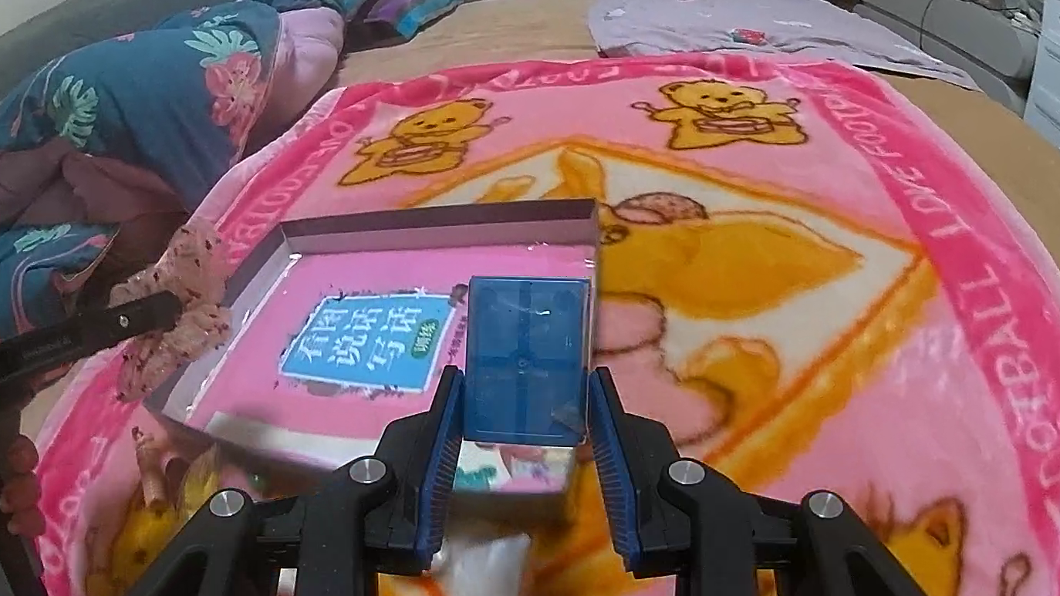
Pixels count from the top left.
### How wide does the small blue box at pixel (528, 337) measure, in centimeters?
Roughly 2.8 centimeters.

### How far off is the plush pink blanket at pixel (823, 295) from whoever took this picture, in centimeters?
The depth is 27.5 centimeters.

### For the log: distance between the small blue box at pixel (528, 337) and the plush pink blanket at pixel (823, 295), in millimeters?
Roughly 262 millimeters.

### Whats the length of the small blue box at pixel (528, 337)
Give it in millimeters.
My estimate is 40 millimeters.

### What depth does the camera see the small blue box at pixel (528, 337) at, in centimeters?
Roughly 10.9 centimeters from the viewpoint.

